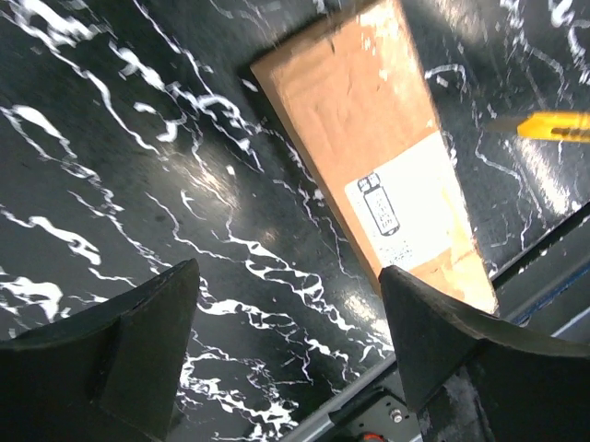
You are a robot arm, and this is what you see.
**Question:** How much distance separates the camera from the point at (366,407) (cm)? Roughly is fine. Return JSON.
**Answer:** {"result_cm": 41}

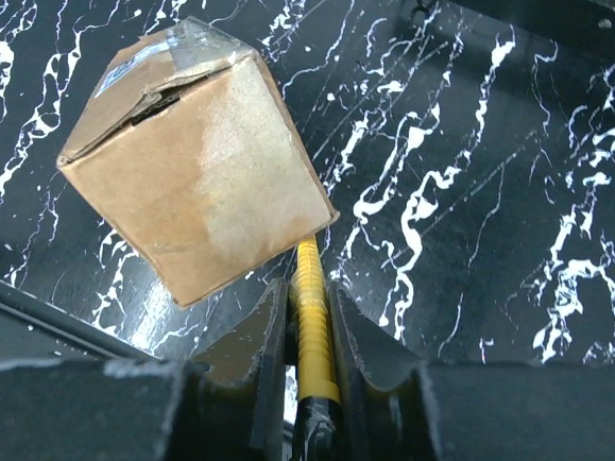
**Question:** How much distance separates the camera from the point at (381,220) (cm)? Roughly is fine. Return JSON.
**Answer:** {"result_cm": 34}

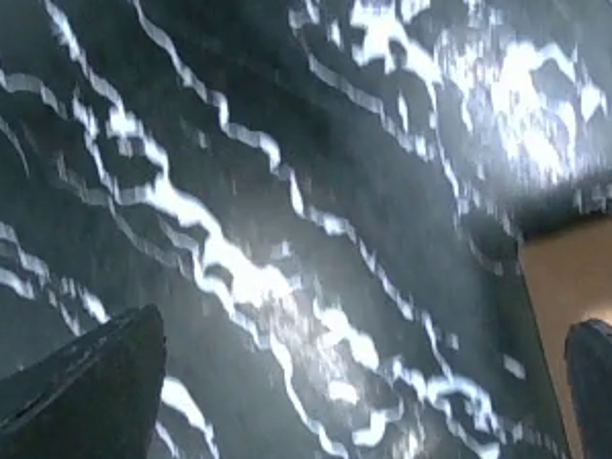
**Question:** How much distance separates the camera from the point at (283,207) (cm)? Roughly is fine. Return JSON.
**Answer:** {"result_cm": 30}

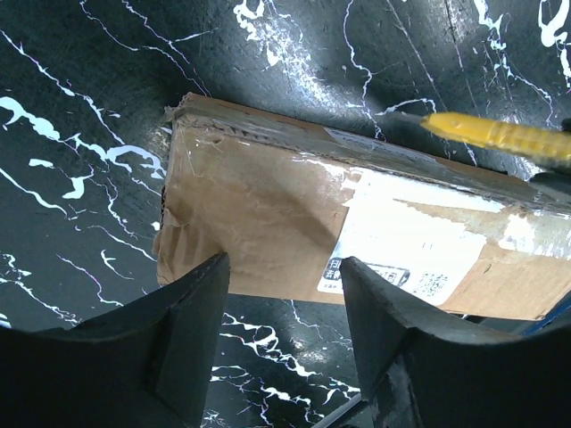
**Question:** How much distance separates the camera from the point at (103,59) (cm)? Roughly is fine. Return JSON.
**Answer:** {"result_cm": 17}

